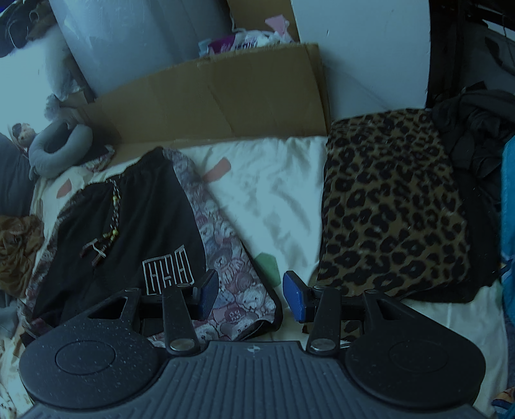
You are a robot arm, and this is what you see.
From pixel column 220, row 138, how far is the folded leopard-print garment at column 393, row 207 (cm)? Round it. 46
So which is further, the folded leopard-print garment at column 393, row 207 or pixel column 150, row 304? folded leopard-print garment at column 393, row 207
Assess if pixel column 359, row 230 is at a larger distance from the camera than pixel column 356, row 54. No.
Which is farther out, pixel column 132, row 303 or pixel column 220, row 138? pixel column 220, row 138
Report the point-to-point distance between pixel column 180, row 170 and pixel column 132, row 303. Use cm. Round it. 44
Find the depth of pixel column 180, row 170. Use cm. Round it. 48
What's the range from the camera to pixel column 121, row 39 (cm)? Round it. 43
